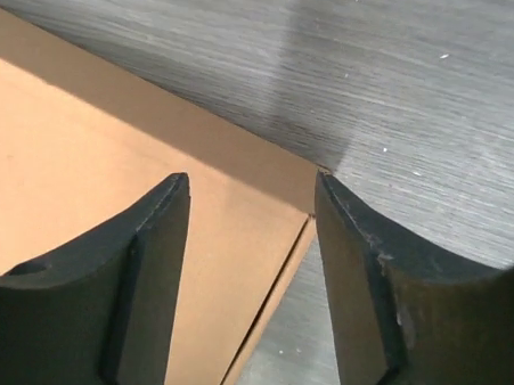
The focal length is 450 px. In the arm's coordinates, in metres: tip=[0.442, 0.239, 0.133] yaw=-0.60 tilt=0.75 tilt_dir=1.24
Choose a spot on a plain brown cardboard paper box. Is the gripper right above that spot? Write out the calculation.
Plain brown cardboard paper box: at (29, 139)
Where the gripper would land: (298, 129)
Offset right in the picture ~ -0.129 m
Offset up in the picture ~ -0.001 m
Picture right, in the arm's axes = (cos(yaw), sin(yaw)) = (cos(-0.60), sin(-0.60)) = (0.825, -0.565)
Picture up, in the arm's axes = (-sin(yaw), cos(yaw)) = (0.565, 0.825)
Move = offset right * picture right + offset up * picture up = -0.129 * (0.825, -0.565) + (-0.001) * (0.565, 0.825) = (-0.107, 0.072) m
Goal = tip + move = (0.442, 0.239) + (-0.107, 0.072) = (0.335, 0.311) m
Distance to move = sqrt((-0.107)**2 + 0.072**2) = 0.129 m
Lined up (within 0.02 m)? 0.129 >= 0.02, so no
